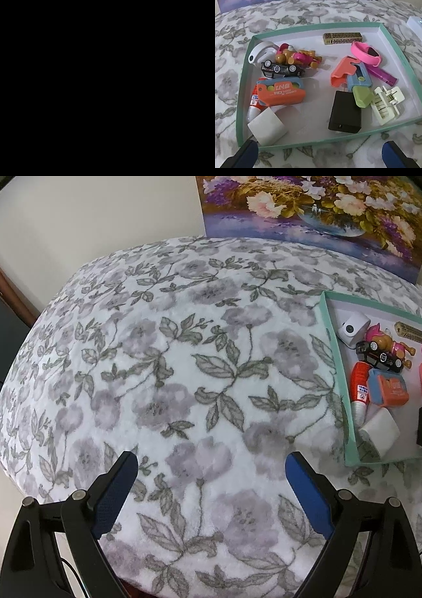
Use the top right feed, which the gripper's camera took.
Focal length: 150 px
Which has the larger depth value, the spot at x=231, y=68 or the teal-rimmed tray located at x=405, y=62? Answer in JSON. -> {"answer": "spot at x=231, y=68"}
Guess how far the spot at x=415, y=135 is from the lens. Use inches. Answer in JSON. -> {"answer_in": 7.5}
Where along the depth axis is the orange case located at x=281, y=92, counting from the camera? Use inches. Answer in JSON. -> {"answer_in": 8.0}
What's the depth to the white cube located at x=268, y=126? Use inches. Answer in JSON. -> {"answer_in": 7.1}
depth of the cream hair clip located at x=386, y=105
Use inches. Answer in JSON. -> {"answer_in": 7.2}
